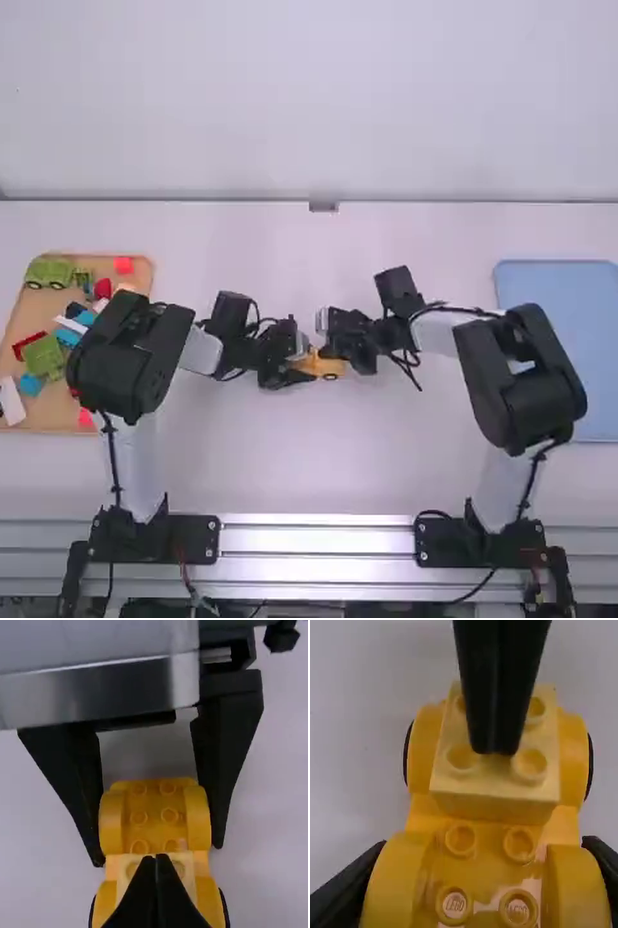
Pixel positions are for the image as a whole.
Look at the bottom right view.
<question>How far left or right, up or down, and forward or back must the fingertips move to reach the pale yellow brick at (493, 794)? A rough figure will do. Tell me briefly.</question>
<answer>Head 0 cm right, 3 cm up and 1 cm back.</answer>
